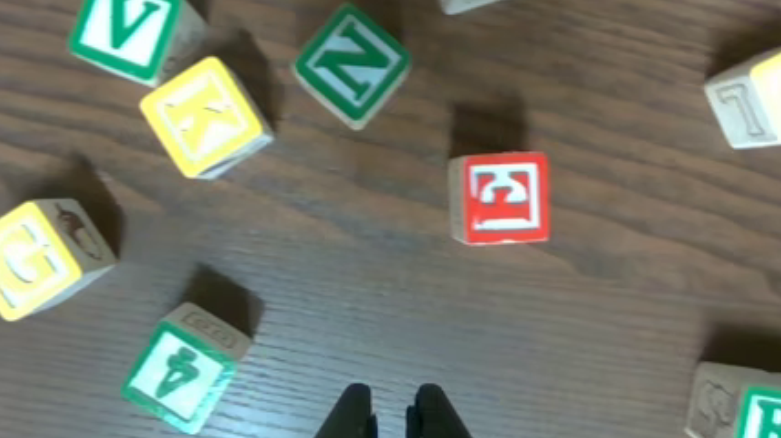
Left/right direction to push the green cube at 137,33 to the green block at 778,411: right.
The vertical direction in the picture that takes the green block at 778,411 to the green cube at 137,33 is up.
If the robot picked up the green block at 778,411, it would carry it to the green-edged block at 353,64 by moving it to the left in the frame.
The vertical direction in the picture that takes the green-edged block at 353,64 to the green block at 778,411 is down.
